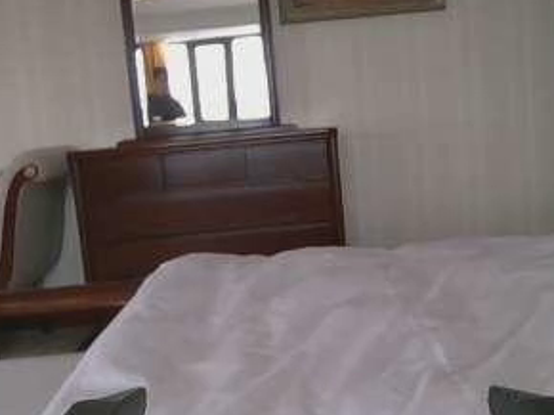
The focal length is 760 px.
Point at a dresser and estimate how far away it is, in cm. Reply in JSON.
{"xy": [243, 192], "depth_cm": 327.3}
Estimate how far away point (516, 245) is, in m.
1.663
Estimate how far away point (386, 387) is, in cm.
86.4
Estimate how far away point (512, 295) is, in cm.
120.9
